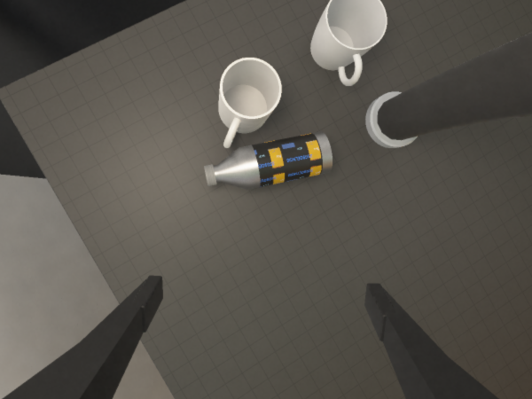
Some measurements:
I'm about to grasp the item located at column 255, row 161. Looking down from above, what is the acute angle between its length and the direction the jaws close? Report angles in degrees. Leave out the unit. 14
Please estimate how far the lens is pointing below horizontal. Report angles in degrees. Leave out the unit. 81
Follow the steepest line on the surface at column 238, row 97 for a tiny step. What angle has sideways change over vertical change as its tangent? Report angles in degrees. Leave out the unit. 90
